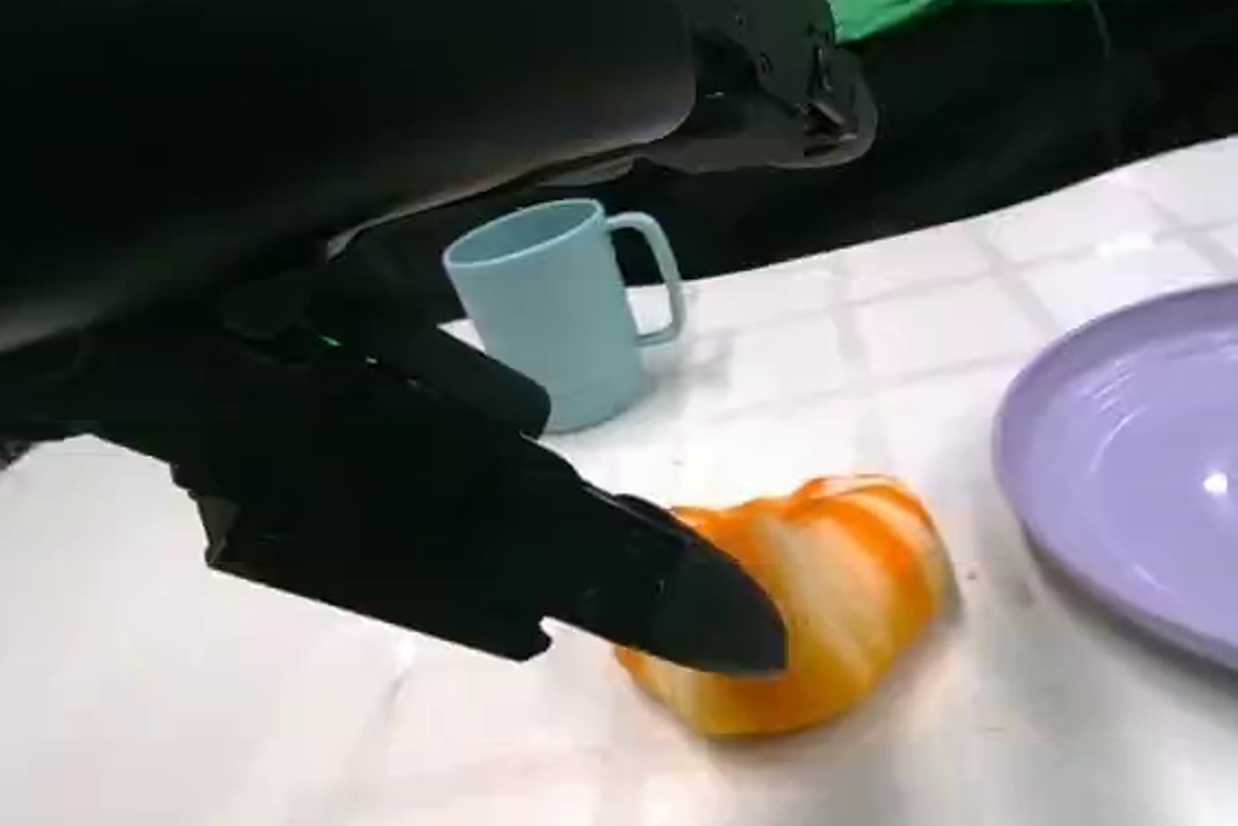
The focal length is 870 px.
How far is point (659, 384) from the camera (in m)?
0.452
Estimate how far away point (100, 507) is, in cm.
49.3
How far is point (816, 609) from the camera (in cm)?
23.5
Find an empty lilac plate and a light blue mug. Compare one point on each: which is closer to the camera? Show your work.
Empty lilac plate: pixel (1225, 472), depth ≈ 28.1 cm
Light blue mug: pixel (565, 307), depth ≈ 39.5 cm
Compare the depths: 28.1 < 39.5
Closer: empty lilac plate
